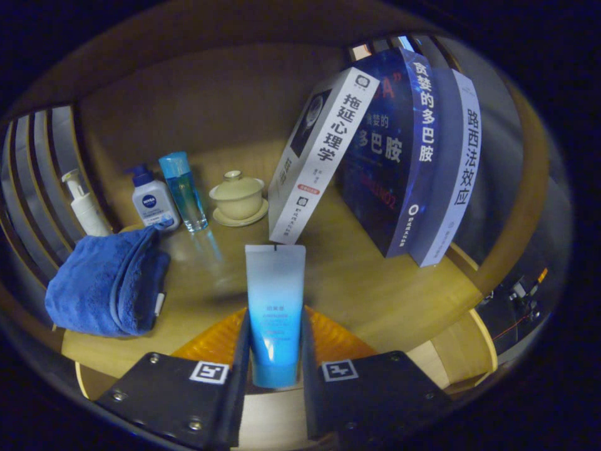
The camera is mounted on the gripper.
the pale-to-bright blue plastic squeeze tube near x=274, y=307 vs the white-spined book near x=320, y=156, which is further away the white-spined book
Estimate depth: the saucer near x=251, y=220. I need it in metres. 0.291 m
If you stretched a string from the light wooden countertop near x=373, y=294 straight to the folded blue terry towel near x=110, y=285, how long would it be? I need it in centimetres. 26.4 cm
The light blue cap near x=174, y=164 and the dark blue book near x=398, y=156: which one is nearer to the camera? the dark blue book
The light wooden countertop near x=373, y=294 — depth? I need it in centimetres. 18.9 cm
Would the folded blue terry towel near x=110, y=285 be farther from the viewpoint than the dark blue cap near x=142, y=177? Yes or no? no
